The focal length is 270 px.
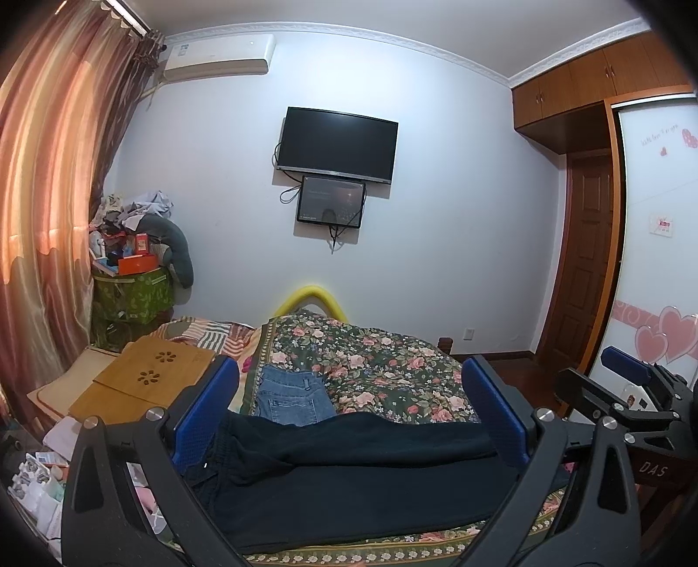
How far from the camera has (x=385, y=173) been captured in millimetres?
1562

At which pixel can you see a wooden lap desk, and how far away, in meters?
(148,379), 0.581 meters

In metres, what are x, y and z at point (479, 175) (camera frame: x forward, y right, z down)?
(1.723, 0.957, -0.794)

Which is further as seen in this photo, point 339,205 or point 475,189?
point 475,189

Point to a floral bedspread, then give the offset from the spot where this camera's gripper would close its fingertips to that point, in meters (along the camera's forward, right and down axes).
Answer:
(384, 371), offset (0.692, 0.108, 0.252)

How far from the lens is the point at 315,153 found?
1.478m

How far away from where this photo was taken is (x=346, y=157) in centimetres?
150.7

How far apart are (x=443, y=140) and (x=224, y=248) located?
5.447 ft

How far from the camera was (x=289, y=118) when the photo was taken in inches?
55.35

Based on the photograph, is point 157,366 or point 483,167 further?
point 483,167

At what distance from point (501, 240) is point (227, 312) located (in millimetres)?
2107

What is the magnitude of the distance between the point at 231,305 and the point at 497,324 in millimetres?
2103

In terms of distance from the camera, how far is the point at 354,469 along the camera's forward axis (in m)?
0.372

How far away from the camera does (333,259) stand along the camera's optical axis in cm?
171.2

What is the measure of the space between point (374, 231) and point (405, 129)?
2.471 feet

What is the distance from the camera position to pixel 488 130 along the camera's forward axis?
165.4cm

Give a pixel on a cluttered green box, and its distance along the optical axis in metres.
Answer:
(130, 292), 1.115 metres

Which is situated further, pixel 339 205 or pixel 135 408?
pixel 339 205

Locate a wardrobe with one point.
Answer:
[655, 261]

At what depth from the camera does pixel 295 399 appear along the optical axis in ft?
2.133

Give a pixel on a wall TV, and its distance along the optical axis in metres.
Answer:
(338, 145), 1.485 metres

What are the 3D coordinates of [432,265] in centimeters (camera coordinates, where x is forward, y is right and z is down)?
(182.2, 57.5, -11.2)
